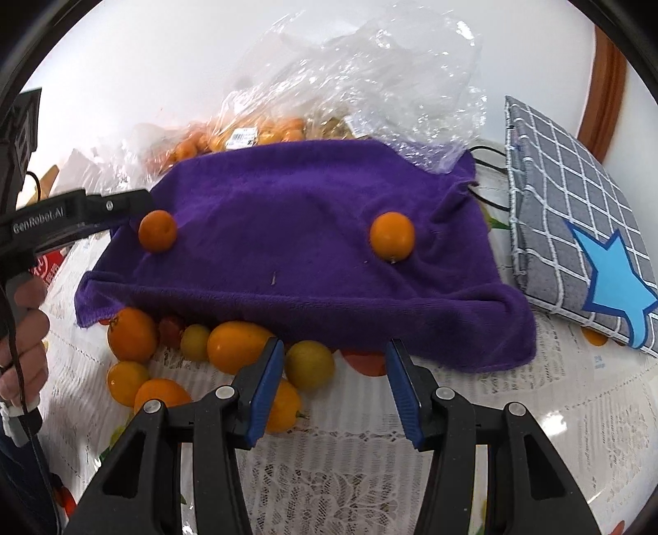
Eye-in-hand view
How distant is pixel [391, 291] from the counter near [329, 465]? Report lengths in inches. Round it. 4 inches
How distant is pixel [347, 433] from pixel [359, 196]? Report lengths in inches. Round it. 8 inches
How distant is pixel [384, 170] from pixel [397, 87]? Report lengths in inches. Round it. 5 inches
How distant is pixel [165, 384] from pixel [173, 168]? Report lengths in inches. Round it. 11 inches
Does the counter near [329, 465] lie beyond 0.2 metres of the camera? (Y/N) N
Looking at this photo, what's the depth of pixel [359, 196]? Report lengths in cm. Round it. 23 centimetres
